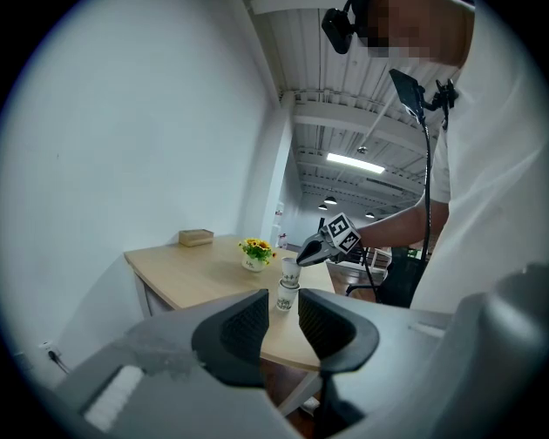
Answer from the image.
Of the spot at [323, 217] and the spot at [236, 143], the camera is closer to the spot at [236, 143].
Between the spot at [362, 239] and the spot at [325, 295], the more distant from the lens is the spot at [362, 239].
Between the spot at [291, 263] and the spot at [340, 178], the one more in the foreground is the spot at [291, 263].
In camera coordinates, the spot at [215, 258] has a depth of 0.717 meters.
